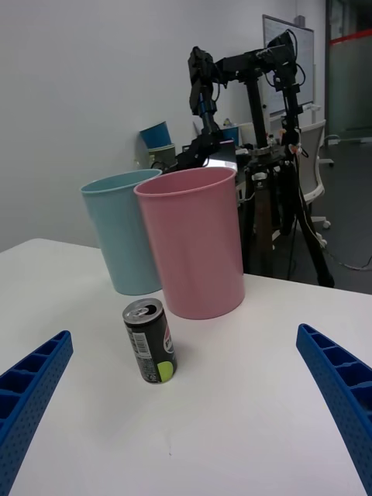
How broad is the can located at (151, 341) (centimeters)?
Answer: About 5.1 cm.
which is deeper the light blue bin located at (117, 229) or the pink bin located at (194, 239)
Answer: The light blue bin.
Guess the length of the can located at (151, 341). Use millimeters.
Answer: About 114 mm.
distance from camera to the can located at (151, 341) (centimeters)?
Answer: About 37.5 cm.
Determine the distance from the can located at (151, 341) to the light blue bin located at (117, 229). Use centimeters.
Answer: About 25.0 cm.
